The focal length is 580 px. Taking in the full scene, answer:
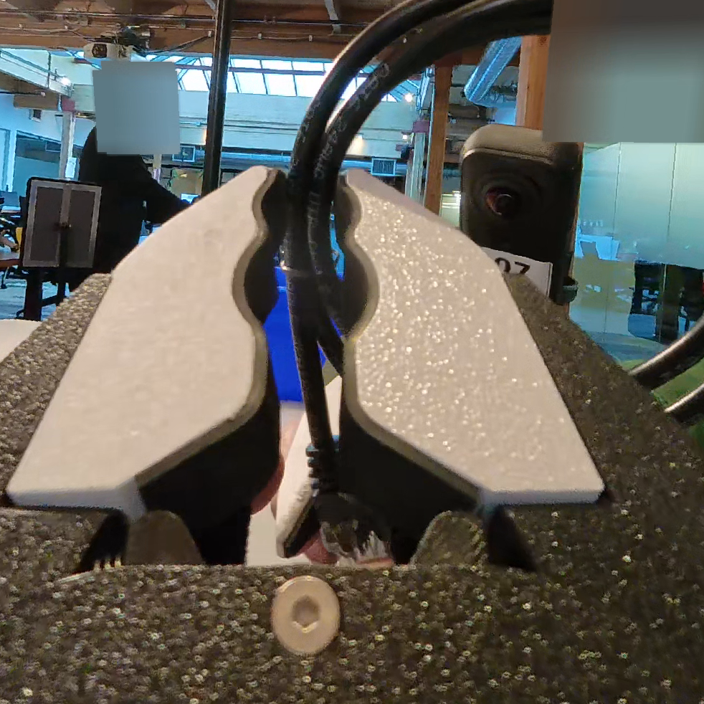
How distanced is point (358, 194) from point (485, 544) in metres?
0.068

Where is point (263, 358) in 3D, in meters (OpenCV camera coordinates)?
(-0.012, 0.000, 0.080)

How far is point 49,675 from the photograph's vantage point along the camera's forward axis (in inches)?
2.02

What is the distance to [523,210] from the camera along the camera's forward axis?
227 millimetres

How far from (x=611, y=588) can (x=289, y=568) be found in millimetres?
31

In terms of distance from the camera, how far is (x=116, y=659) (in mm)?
52

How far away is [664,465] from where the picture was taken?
0.240ft

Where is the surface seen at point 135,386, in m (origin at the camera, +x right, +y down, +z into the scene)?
(-0.028, 0.004, 0.076)

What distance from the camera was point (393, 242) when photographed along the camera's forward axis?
0.100m

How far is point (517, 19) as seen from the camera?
0.316 ft

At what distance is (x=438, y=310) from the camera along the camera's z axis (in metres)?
0.089

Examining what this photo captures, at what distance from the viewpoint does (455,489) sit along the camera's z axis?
0.070 m

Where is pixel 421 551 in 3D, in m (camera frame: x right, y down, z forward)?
(0.006, 0.018, 0.064)

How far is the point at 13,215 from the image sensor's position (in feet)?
14.543
